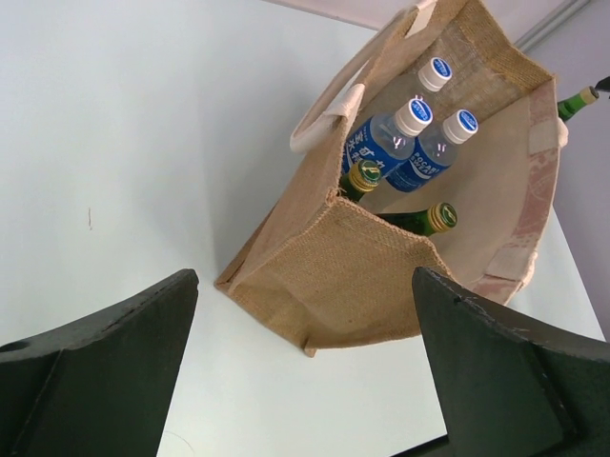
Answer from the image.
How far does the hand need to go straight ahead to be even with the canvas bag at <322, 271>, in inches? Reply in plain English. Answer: It's 3.4 inches.
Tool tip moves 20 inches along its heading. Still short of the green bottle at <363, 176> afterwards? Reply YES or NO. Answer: NO.
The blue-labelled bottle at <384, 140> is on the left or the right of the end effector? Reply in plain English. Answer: Right!
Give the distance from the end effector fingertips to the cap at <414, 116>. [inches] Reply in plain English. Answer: It's 10.3 inches.
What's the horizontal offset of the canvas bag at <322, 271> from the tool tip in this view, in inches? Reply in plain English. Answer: For the canvas bag at <322, 271>: 0.5 inches right.
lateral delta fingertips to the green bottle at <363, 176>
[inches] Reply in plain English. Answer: 2.0 inches right to line up with the green bottle at <363, 176>.
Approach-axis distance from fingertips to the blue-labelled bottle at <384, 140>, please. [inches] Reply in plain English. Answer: Something like 9.1 inches.
